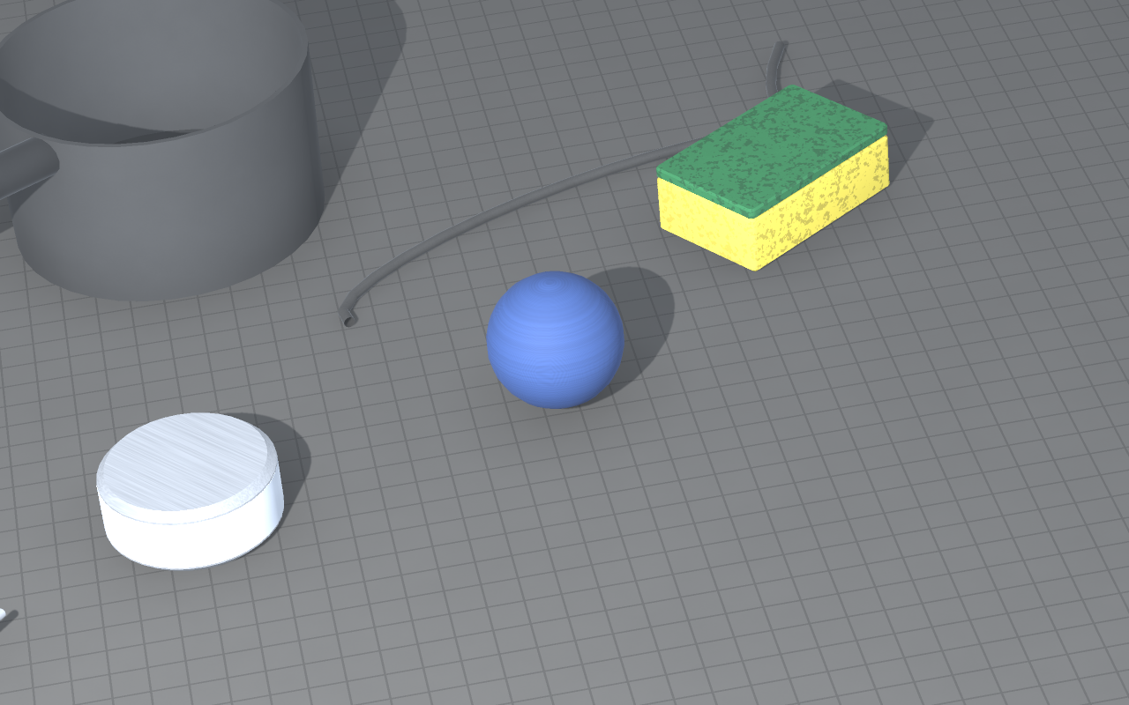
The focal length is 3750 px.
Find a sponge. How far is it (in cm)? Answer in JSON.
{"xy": [773, 176], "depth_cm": 190.4}
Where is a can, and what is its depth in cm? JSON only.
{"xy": [190, 492], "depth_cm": 172.9}
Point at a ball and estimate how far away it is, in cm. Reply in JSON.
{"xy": [555, 339], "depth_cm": 177.6}
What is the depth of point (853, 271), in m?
1.896
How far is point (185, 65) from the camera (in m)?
2.035
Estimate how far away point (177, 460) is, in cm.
175.0
